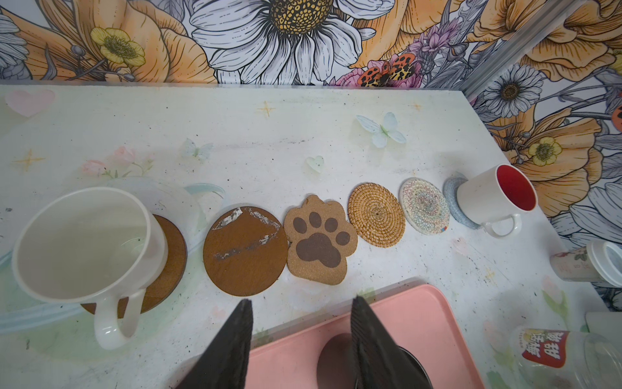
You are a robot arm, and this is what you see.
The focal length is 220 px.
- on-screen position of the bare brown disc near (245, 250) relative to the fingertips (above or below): above
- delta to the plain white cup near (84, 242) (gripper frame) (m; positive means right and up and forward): [-0.20, -0.05, +0.10]
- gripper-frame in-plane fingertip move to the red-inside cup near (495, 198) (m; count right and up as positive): [+0.32, -0.09]
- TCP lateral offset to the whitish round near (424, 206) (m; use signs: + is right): +0.23
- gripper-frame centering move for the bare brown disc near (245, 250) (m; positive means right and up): [-0.07, -0.11]
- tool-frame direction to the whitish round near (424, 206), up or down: down
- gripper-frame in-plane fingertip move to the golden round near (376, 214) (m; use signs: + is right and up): [+0.13, -0.12]
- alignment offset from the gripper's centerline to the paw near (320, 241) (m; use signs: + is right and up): [+0.03, -0.12]
